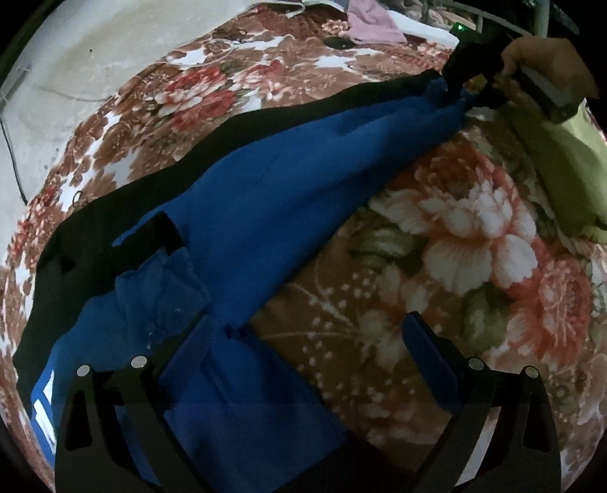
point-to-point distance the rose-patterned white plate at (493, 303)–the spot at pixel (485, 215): Can't see any rose-patterned white plate
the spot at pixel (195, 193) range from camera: 206 millimeters
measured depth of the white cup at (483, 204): No white cup visible
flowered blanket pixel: (437, 265)
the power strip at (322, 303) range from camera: Not in view
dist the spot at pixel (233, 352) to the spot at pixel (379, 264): 117 millimeters
